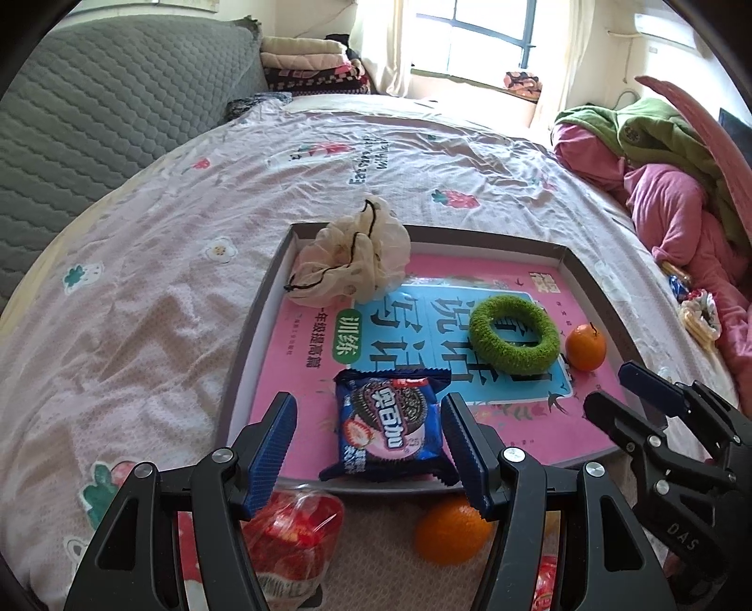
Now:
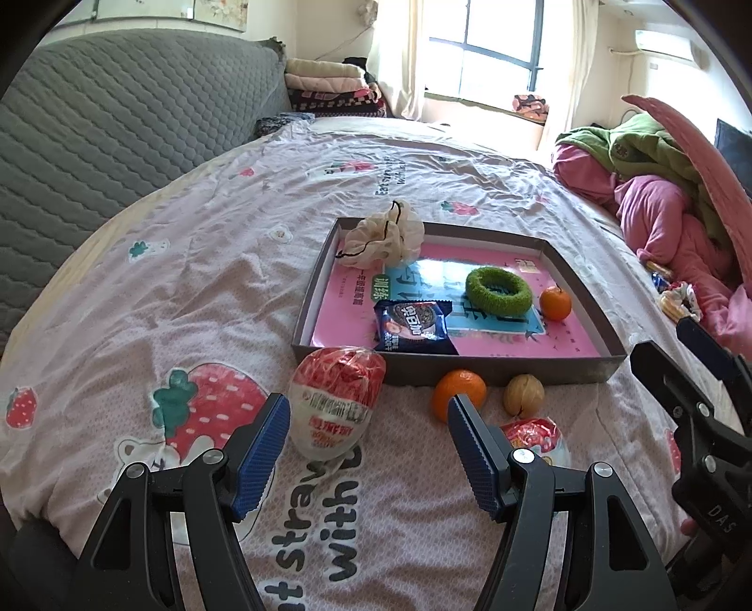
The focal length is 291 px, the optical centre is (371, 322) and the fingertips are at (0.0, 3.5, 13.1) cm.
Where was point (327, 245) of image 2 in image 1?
[274, 268]
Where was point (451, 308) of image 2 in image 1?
[448, 373]
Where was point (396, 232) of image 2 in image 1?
[369, 250]
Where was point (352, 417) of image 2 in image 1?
[296, 594]
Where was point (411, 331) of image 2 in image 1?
[386, 440]
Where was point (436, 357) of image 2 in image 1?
[419, 491]
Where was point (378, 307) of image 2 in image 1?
[340, 381]
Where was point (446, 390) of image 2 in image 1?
[435, 537]
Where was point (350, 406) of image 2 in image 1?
[291, 586]
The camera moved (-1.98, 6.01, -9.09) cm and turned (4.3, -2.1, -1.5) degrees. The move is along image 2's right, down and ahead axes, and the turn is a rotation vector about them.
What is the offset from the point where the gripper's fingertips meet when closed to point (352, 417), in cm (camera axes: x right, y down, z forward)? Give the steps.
Same point in image 1: (296, 594)
Lens distortion: too large to triangulate
Depth by eye ≈ 15.9 cm
Right of the camera ≈ -1.1 cm
Down from the camera ≈ 5.4 cm
From the fingertips = (right, down, depth) - fingertips = (-1.1, 5.4, 15.9) - (0.0, 3.5, 13.1) = (-1.1, 1.9, 2.8) cm
If I closed now, would that point be between the fingertips? no
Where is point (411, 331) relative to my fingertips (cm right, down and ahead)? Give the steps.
Same point in image 1: (386, 440)
Lens distortion: small
With the camera's turn undone = (386, 440) rotated by (-4.3, 2.1, 1.5) degrees = (394, 467)
Parallax in y = 467 - 331 = 136 px
Pixels from centre = 467 - 322 = 145 px
Depth = (focal length * move down - pixels from centre * move ahead) / parallax = (291 * 6.01 - 145 * (-9.09)) / 136 = (1748.91 - (-1318.05)) / 136 = 3066.96 / 136 = 22.6 cm
Right of the camera = (x - centre x) * depth / focal length = (411 - 371) * 22.6 / 291 = 3.1 cm
Down from the camera = (y - centre y) * depth / focal length = (331 - 322) * 22.6 / 291 = 0.7 cm
From the fingertips = (right, down, depth) - fingertips = (3.1, 0.7, 22.6) - (0.0, 3.5, 13.1) = (3.1, -2.8, 9.5) cm
If I closed now, would that point be between the fingertips? no
